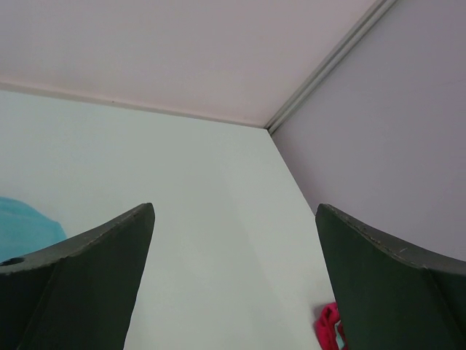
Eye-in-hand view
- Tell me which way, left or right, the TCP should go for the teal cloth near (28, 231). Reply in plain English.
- Relative to my fingers, the teal cloth near (28, 231) is on my left.
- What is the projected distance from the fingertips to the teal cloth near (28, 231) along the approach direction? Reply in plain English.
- The approach-axis offset between the TCP and the teal cloth near (28, 231) is 0.07 meters.
